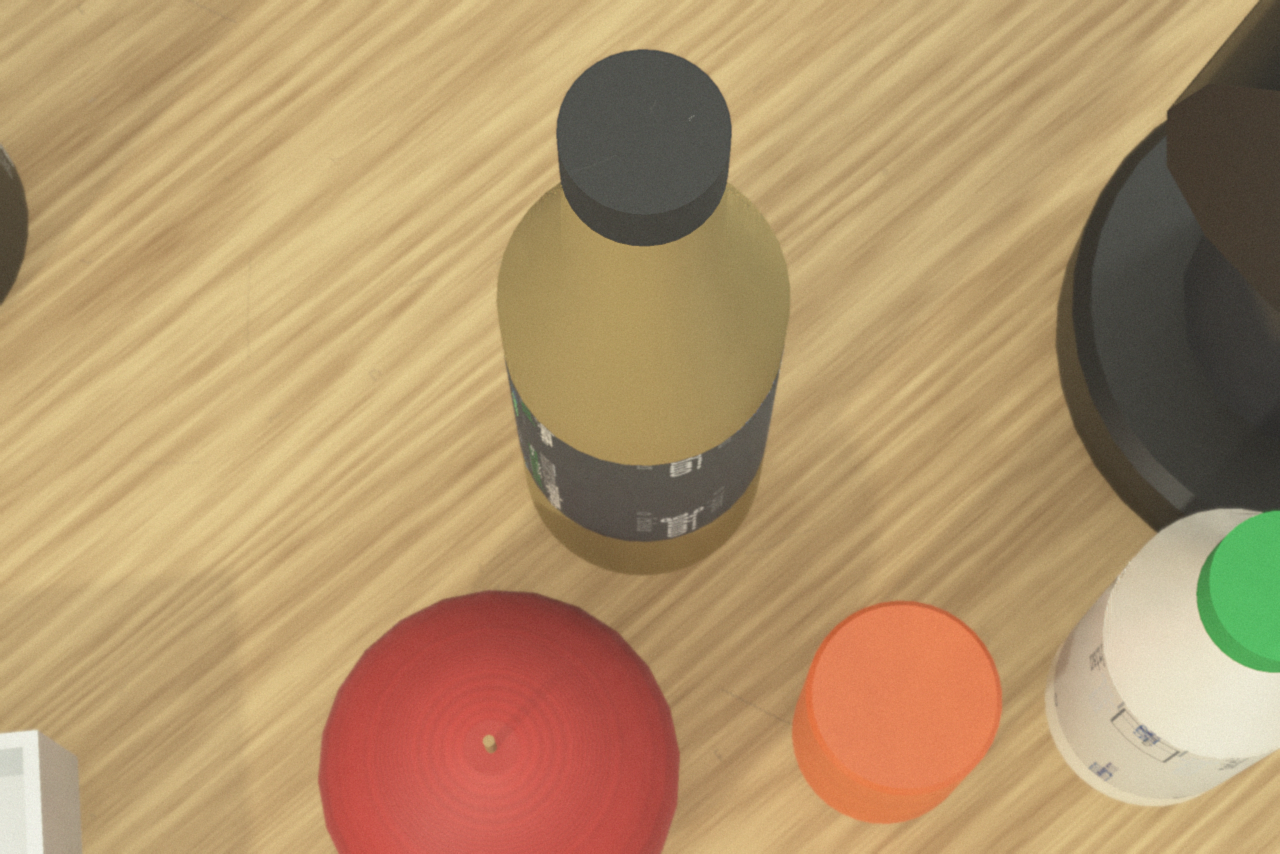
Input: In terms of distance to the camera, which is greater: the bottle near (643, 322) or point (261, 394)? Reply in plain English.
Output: The farther one is point (261, 394).
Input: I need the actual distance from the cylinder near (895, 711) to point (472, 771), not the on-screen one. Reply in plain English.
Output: Around 9.6 centimetres, point to point.
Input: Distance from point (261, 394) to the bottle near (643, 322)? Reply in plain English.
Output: That's roughly 20.3 centimetres.
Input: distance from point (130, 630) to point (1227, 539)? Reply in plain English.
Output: ~28.3 centimetres
